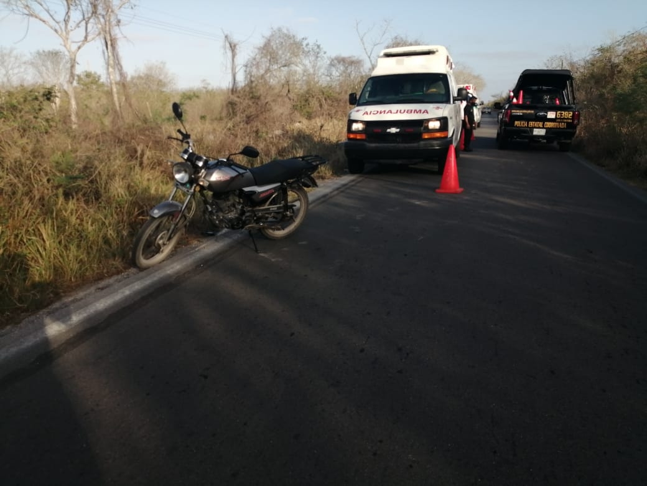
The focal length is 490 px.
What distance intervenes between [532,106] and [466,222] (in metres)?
9.60

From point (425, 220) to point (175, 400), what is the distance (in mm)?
4725

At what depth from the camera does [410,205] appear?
7781 millimetres

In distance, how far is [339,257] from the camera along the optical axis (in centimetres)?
536

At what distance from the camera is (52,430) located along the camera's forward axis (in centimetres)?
259

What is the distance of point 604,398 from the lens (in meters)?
2.78

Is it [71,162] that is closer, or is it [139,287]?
[139,287]

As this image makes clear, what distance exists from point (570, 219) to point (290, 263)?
161 inches

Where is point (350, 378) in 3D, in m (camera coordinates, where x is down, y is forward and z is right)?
(0.83, 3.01, 0.17)

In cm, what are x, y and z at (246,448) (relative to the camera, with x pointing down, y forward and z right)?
(102, 243, -38)

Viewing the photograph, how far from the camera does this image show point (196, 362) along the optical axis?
3.23m

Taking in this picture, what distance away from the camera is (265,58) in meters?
19.9

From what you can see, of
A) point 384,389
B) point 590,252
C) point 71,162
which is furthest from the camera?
point 71,162

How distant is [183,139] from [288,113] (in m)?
12.3

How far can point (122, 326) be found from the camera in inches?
148

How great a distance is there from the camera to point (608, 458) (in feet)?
7.62

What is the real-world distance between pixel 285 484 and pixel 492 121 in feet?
132

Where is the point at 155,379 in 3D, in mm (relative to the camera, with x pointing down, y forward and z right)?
(846, 3041, -1038)

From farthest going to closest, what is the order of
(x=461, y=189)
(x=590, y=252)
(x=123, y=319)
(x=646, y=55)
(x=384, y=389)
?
(x=646, y=55), (x=461, y=189), (x=590, y=252), (x=123, y=319), (x=384, y=389)

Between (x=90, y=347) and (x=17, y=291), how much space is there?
1.20 meters

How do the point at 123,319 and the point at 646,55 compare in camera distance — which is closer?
the point at 123,319

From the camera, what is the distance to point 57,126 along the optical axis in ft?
25.7

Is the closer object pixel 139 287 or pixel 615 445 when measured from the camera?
pixel 615 445
